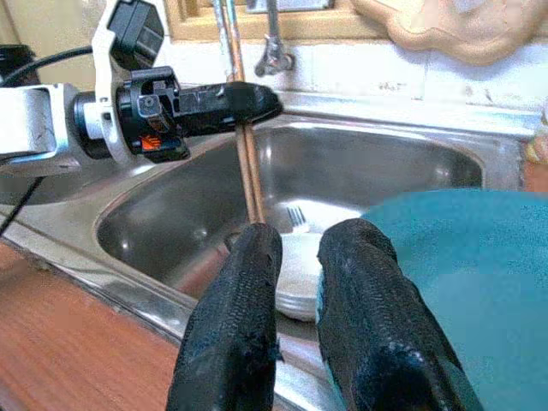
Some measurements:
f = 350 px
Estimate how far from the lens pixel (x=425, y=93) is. 20.5 inches
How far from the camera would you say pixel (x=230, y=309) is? 2.5 inches
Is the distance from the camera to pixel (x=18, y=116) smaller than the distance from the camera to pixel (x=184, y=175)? yep
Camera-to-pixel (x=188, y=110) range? 9.4 inches
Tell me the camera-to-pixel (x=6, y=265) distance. 10.5 inches
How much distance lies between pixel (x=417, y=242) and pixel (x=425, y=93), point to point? 14.6 inches
